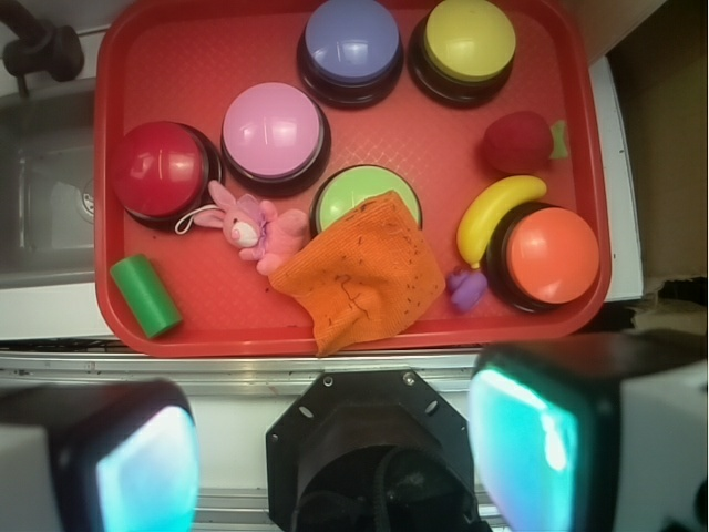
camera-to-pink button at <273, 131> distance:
258mm
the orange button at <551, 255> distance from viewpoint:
259mm
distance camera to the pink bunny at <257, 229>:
264mm
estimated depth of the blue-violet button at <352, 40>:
258mm
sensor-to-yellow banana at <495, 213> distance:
266mm
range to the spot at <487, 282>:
282mm
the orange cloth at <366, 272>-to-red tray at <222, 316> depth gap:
53mm
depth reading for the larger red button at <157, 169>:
259mm
